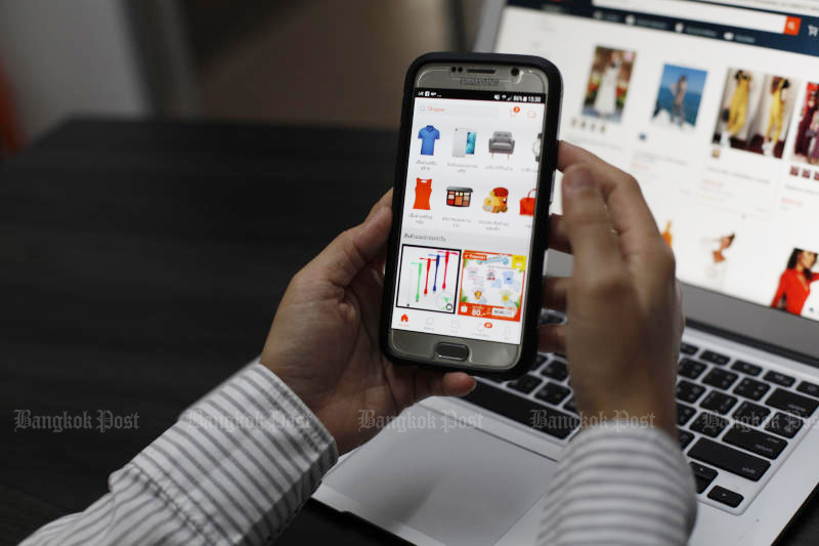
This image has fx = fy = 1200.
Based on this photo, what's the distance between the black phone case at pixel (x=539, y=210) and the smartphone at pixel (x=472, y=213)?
3cm
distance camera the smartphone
56cm
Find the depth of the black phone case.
54cm
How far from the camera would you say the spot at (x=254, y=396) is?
52cm
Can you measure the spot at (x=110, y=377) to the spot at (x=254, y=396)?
17cm
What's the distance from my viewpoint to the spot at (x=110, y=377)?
66cm
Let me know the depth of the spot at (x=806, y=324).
59cm
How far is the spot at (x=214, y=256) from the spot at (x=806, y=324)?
37cm
